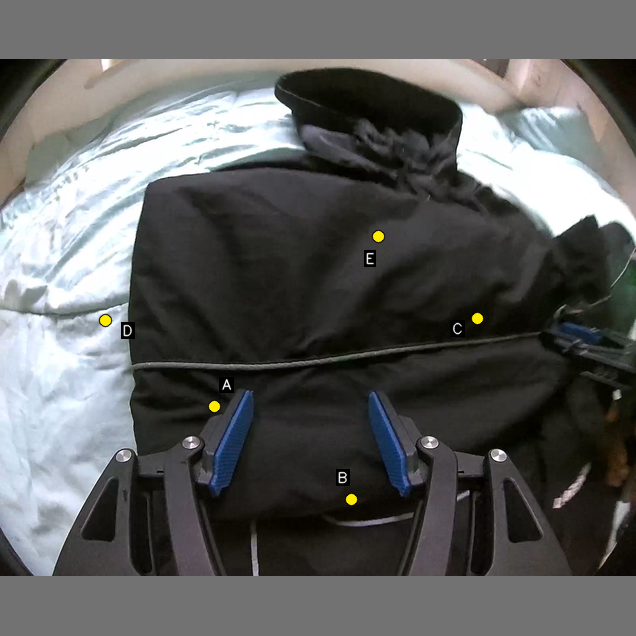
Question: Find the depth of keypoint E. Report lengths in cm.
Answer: approximately 13.4 cm

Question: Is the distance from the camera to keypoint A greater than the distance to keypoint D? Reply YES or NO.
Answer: NO

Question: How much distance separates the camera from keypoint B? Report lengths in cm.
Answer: approximately 8.9 cm

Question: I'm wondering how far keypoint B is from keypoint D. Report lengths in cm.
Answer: approximately 18.6 cm

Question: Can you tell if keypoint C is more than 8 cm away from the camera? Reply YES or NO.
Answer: YES

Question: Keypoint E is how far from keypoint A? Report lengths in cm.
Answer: approximately 12.8 cm

